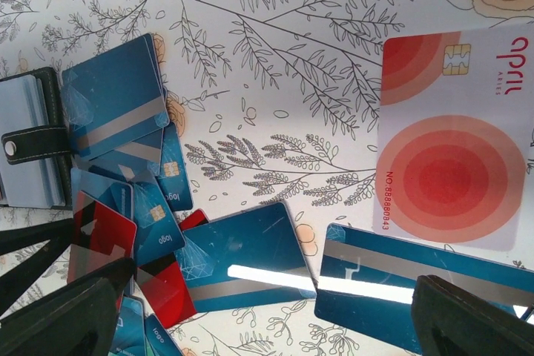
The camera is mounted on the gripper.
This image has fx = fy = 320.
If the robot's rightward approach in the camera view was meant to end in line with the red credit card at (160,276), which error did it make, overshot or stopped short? overshot
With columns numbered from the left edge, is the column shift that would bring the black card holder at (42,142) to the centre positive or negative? positive
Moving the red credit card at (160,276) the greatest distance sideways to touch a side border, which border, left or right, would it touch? right
